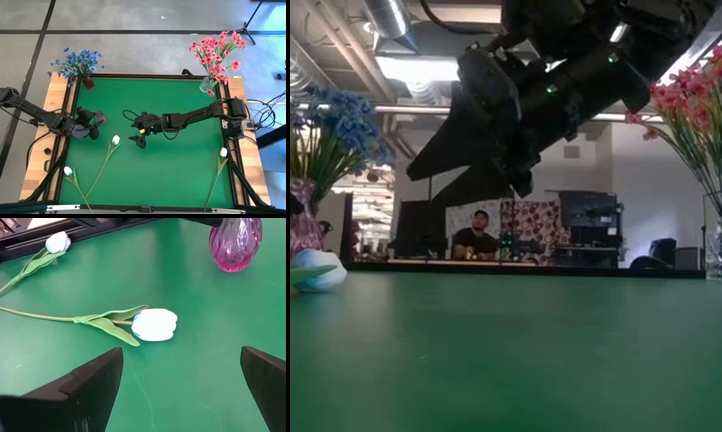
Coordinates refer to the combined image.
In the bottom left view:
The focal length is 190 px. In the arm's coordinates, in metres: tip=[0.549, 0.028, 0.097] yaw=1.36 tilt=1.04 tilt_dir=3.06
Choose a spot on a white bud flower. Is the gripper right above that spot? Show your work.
White bud flower: at (153, 325)
Going straight down, the gripper lands at: (194, 403)
Gap right in the image ≈ -0.035 m
Gap up in the image ≈ 0.076 m
Image right, in the arm's axes = (cos(yaw), sin(yaw)) = (cos(1.36), sin(1.36)) = (0.209, 0.978)
Image up, in the arm's axes = (-sin(yaw), cos(yaw)) = (-0.978, 0.209)
Move = gap right · image right + gap up · image up = -0.035 · (0.209, 0.978) + 0.076 · (-0.978, 0.209) = (-0.082, -0.018) m
New position = tip + move = (0.549, 0.028) + (-0.082, -0.018) = (0.467, 0.010) m
Distance to move = √((-0.082)² + (-0.018)²) = 0.084 m
Lined up (within 0.02 m)? 0.084 ≥ 0.02, so no
